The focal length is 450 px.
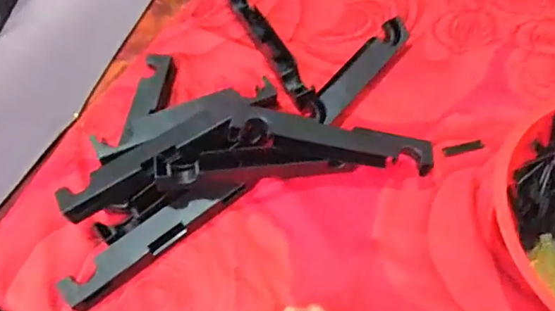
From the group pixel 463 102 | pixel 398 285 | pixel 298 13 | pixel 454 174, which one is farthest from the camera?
pixel 298 13

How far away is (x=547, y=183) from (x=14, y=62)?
67.7 centimetres

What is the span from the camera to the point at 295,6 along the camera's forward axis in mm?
601

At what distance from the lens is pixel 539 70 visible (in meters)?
0.507

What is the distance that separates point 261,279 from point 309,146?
0.133 meters

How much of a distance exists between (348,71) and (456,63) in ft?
0.448

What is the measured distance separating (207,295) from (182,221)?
0.074 meters

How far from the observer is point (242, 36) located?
1.903 feet

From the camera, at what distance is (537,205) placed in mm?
405

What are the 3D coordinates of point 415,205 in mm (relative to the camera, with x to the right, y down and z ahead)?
(136, 50, 440)

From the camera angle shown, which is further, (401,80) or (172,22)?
(172,22)

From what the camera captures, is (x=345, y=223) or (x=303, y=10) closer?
(x=345, y=223)

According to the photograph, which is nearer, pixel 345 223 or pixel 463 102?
pixel 345 223

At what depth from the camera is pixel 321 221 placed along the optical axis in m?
0.438

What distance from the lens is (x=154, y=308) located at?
41.7 cm

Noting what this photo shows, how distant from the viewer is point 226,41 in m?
0.576

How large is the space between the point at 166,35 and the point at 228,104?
0.181 metres

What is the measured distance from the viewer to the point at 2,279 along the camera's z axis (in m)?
0.433

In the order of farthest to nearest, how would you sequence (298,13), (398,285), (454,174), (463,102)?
(298,13) → (463,102) → (454,174) → (398,285)

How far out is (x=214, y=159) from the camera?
1.421 ft

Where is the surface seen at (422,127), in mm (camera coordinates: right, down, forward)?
(160, -31, 490)

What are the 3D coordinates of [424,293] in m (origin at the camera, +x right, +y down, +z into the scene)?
(0.132, 0.124, 0.397)

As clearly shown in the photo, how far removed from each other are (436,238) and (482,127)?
0.144 meters
